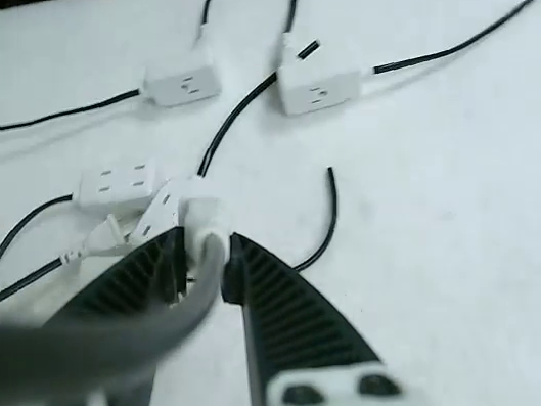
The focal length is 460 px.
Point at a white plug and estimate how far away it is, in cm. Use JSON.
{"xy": [180, 79], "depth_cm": 31.0}
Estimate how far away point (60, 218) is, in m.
0.308
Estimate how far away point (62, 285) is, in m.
0.284
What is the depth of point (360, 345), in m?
0.087
